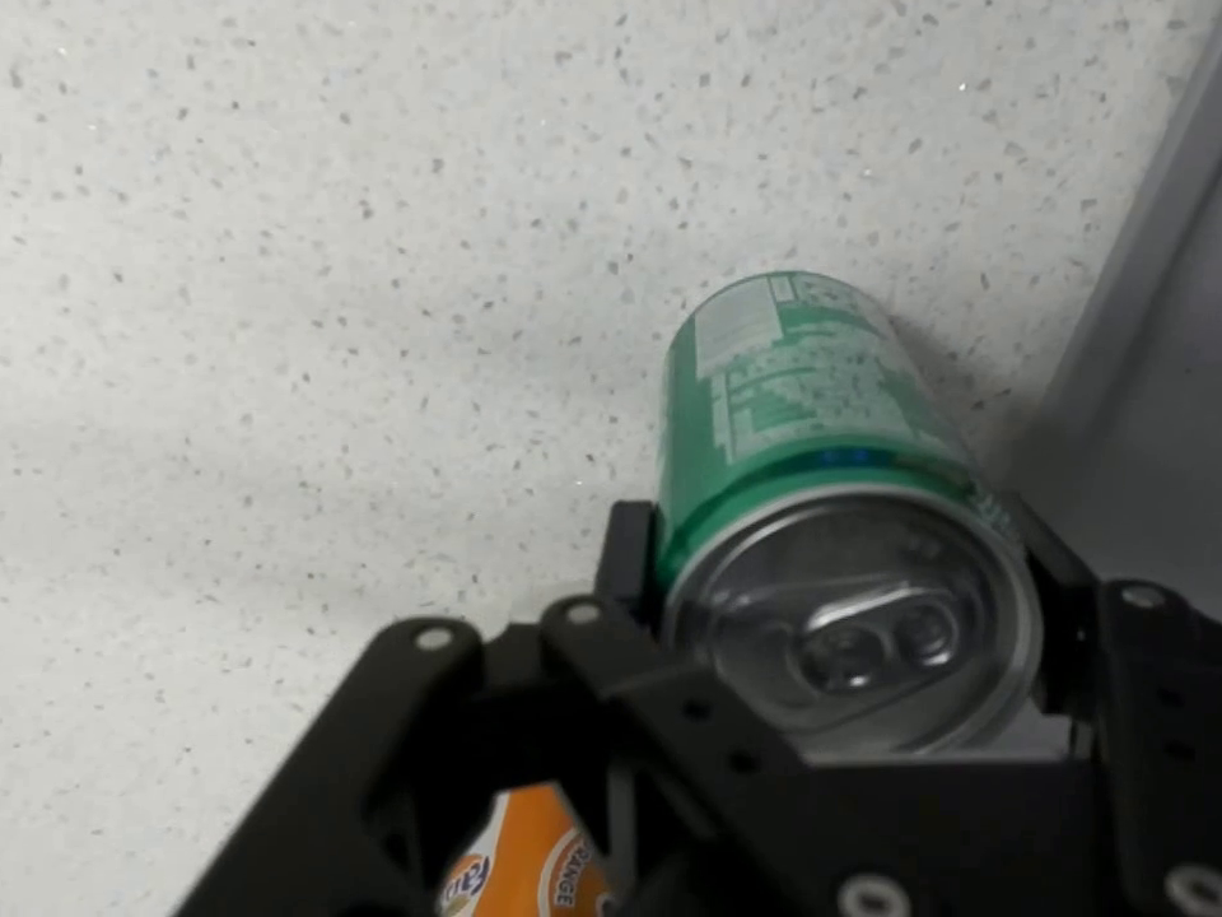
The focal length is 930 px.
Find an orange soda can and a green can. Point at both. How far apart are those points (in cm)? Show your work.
Orange soda can: at (528, 874), depth ≈ 22.7 cm
Green can: at (845, 583), depth ≈ 13.3 cm
Difference in the image plane ≈ 10.2 cm
Depth difference = 22.7 − 13.3 = 9.4 cm
Straight-line distance = √(difference in the image plane² + depth difference²) = √(10.2² + 9.4²) = 13.9 cm
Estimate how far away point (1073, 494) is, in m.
0.229
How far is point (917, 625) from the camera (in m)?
0.134
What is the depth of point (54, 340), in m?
0.234
